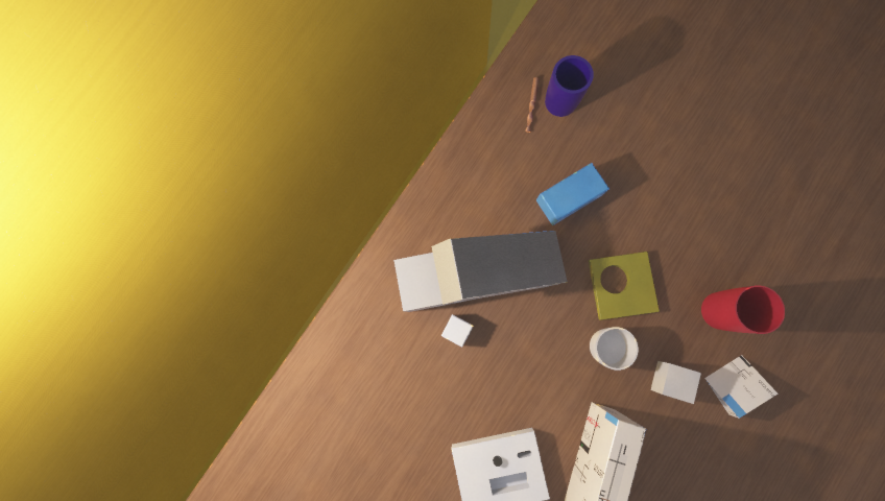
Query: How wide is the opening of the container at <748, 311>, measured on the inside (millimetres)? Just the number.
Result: 48
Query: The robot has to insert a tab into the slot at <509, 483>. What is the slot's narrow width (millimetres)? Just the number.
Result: 18
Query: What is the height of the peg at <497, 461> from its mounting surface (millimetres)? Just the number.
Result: 6
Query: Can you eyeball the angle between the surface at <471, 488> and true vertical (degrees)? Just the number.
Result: 90
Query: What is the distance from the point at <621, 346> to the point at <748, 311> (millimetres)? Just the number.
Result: 151
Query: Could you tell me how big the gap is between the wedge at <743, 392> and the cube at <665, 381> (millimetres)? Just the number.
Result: 22
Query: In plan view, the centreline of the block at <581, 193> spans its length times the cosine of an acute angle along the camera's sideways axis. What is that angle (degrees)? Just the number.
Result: 31
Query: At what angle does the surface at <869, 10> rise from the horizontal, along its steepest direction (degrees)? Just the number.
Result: 0
